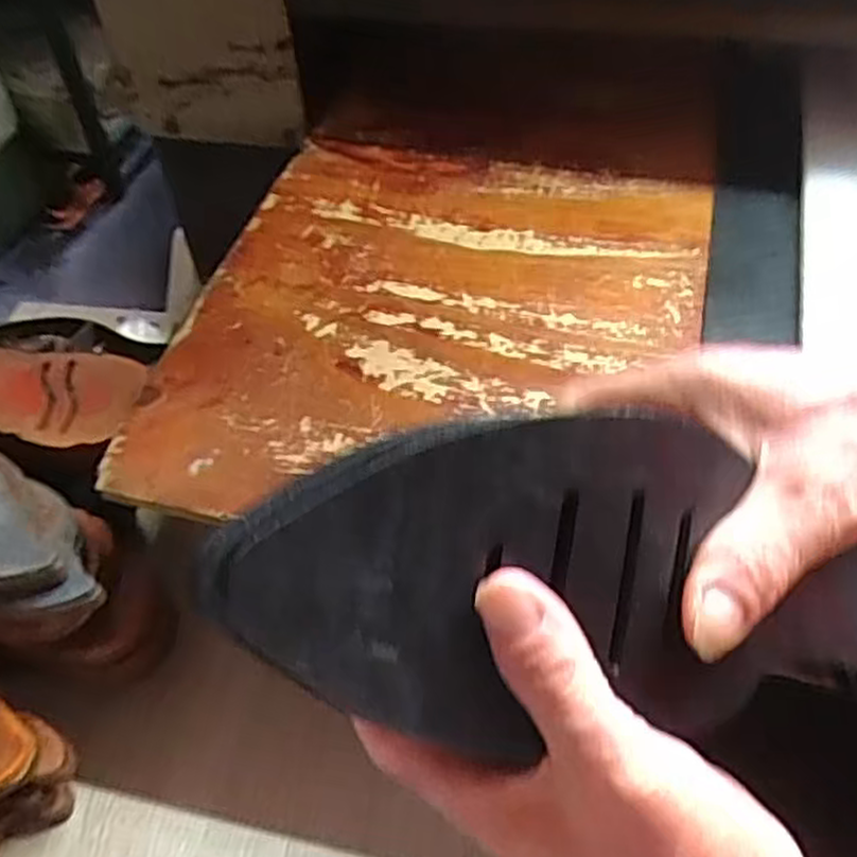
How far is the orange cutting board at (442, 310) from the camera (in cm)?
56.5
